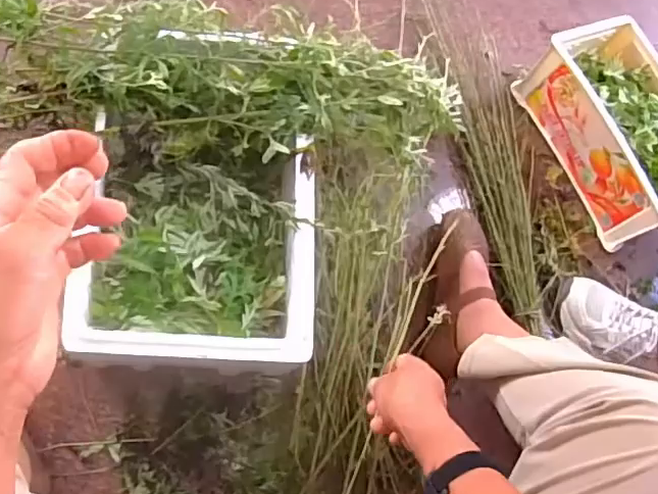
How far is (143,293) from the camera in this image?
0.657 metres

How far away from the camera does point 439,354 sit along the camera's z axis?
0.803 meters

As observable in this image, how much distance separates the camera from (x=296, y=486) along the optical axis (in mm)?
722

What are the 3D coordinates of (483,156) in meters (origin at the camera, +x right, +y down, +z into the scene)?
(0.240, -0.144, 0.953)

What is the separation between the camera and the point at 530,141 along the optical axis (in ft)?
3.208

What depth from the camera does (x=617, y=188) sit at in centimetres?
93.6

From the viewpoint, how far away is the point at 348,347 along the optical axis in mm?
769

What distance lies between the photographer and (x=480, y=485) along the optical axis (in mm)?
433

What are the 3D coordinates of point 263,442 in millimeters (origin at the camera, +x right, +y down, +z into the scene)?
(-82, 249, 772)

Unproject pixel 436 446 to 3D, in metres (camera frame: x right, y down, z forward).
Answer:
(0.092, 0.163, 0.500)

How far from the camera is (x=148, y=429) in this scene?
736 millimetres

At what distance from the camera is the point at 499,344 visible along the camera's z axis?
0.646m
